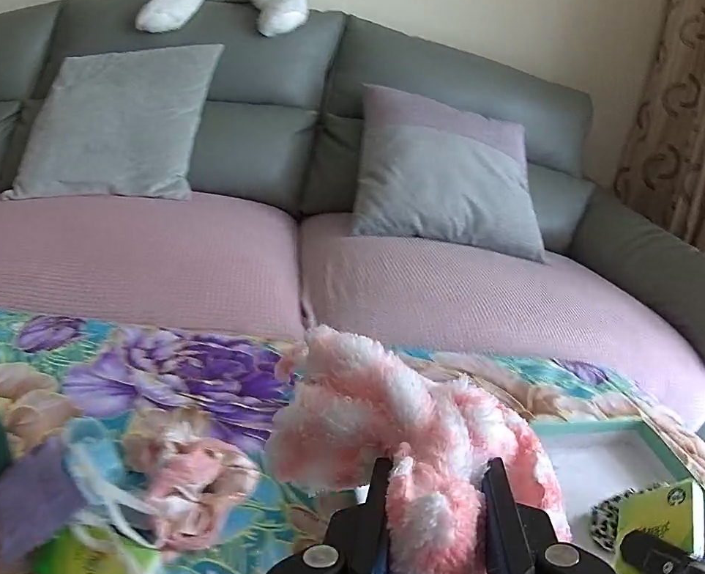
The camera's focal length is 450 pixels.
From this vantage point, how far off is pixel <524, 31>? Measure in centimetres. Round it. 121
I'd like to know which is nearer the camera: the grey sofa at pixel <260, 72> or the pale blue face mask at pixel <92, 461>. pale blue face mask
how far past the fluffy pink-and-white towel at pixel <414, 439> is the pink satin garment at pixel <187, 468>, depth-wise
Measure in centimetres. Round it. 11
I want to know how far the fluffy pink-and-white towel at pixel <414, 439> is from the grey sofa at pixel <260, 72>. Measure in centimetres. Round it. 103
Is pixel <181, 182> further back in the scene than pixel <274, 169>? no
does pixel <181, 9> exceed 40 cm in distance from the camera yes
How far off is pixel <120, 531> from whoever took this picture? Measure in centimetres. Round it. 18
